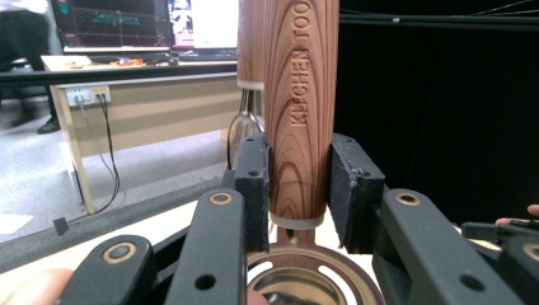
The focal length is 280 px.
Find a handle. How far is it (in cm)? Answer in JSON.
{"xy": [301, 20], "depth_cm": 8.8}
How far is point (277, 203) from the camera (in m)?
0.103
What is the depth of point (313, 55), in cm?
9.0
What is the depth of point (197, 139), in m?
2.480
